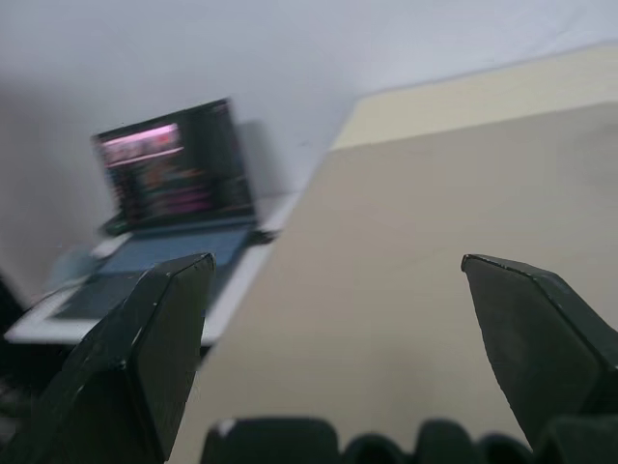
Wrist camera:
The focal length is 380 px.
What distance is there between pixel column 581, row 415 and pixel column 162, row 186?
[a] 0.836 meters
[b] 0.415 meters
[a] 0.836 meters

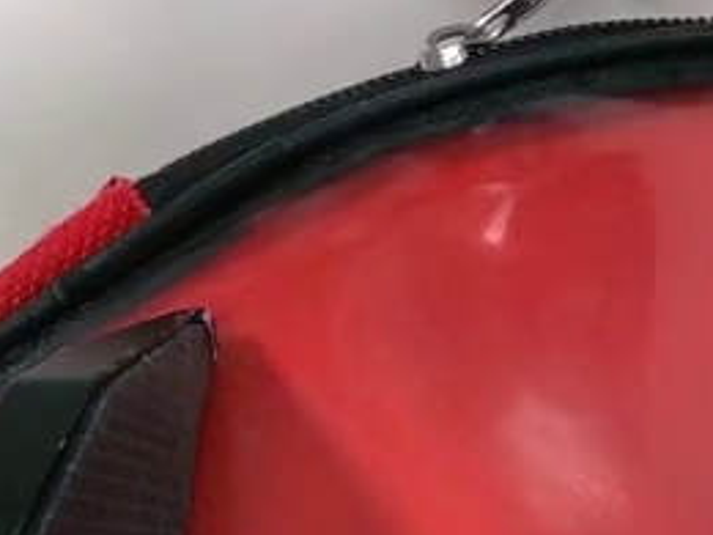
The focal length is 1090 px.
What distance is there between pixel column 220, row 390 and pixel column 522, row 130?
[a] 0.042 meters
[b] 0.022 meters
[a] 0.042 meters

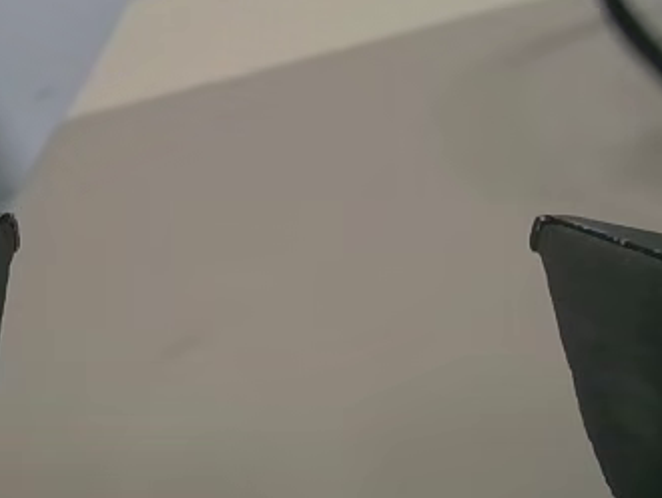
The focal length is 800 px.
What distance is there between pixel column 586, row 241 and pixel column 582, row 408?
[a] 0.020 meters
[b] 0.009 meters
[a] 0.020 meters

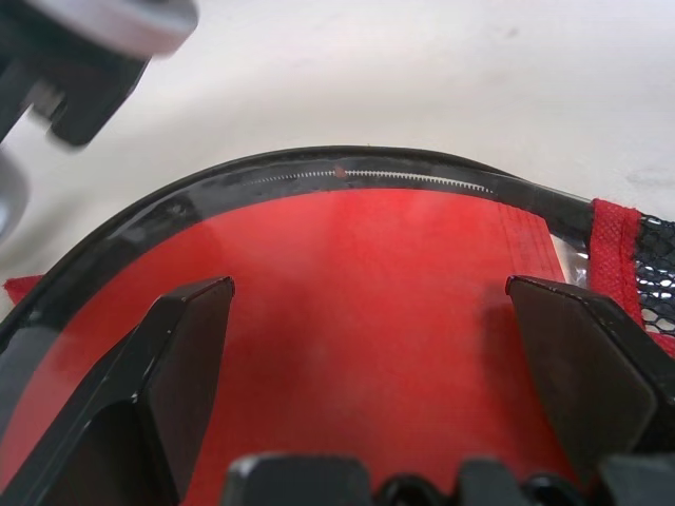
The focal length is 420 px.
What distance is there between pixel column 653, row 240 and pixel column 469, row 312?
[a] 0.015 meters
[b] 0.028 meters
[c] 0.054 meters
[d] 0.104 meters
[c] 0.054 meters

